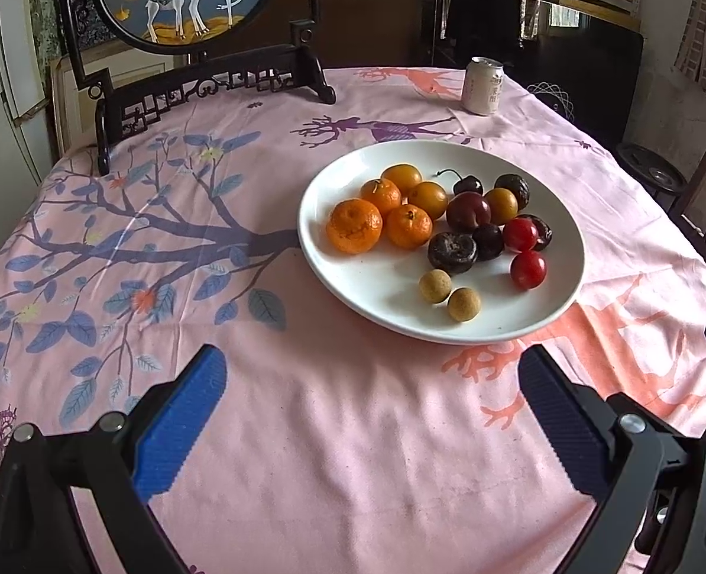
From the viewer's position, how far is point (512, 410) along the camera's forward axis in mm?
219

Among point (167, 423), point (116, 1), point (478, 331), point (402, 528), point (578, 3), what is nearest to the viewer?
point (167, 423)

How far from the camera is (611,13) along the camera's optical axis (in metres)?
0.865

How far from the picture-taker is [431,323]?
25.5cm

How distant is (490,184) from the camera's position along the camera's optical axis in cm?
35.8

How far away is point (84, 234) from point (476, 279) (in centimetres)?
41.1

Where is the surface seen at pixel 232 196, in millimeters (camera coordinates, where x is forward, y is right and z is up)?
(358, -127, 92)

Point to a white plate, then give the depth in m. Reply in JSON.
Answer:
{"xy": [347, 276], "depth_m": 0.280}

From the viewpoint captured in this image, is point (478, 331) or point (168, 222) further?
point (168, 222)

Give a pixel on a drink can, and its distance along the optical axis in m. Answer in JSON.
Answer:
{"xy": [483, 85], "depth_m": 0.475}

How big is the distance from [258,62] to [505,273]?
48.7 centimetres

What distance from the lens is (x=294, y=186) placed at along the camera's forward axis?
14.29 inches

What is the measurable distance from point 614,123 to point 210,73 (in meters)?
1.562

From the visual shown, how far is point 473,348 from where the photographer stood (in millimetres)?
251

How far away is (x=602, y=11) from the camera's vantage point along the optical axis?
864 mm

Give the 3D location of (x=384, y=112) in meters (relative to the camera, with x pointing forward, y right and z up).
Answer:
(0.503, 0.046, 0.263)

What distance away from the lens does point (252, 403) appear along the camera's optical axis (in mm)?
222

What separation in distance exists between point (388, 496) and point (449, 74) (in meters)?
0.752

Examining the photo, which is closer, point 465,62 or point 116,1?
point 116,1
